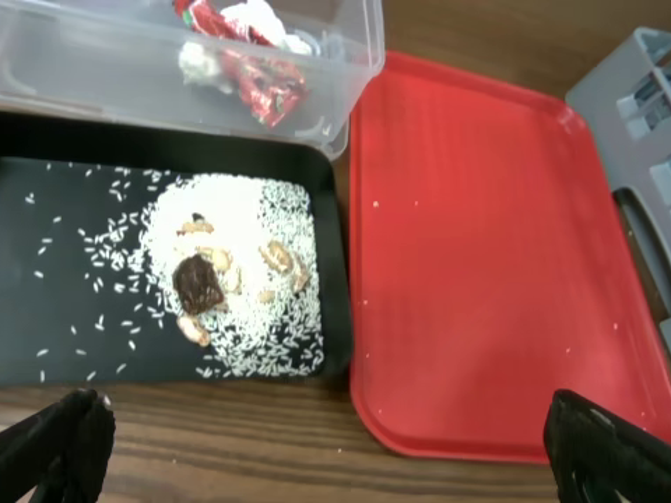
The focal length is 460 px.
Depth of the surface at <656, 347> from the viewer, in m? It's 0.414 m away.
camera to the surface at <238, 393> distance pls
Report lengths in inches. It's about 12.0 in away.
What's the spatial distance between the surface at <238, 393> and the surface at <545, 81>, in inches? About 21.2 in apart.
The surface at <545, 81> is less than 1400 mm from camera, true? Yes
